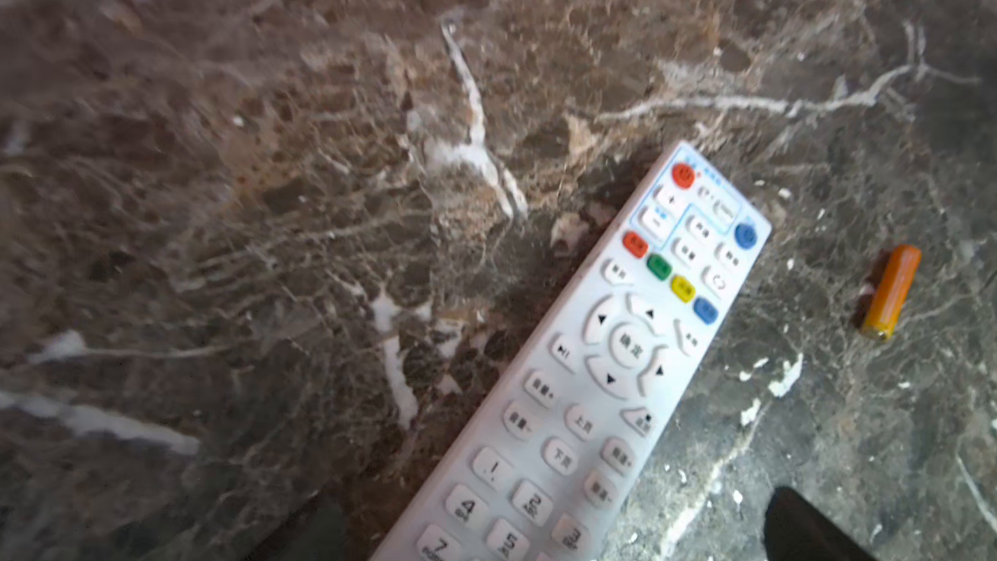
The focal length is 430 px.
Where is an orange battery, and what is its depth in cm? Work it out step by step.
Location: (905, 258)
Edge pixels: (873, 339), (909, 245)
Span in pixels = sqrt((909 - 873)^2 + (339 - 245)^2) = 101 px
Actual span: about 4.3 cm
Distance = focal length * actual span / span in pixels = 430 * 4.3 / 101 = 18.3 cm
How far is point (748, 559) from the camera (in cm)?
15.3
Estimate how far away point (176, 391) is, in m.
0.12
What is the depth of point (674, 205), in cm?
15.3
